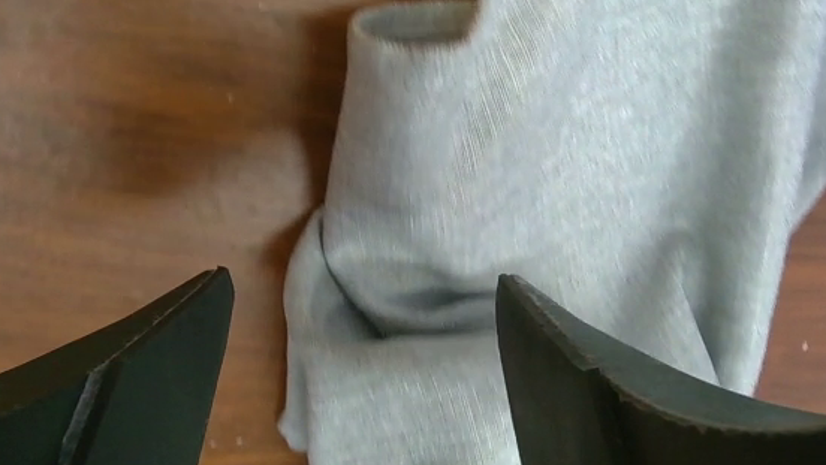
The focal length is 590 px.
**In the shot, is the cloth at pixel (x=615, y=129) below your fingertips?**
No.

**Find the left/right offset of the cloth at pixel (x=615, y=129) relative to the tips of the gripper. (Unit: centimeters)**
Right by 9.7 cm.

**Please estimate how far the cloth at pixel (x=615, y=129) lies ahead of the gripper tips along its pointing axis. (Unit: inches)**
Approximately 3.6 in.

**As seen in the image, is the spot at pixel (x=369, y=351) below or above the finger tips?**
Below.

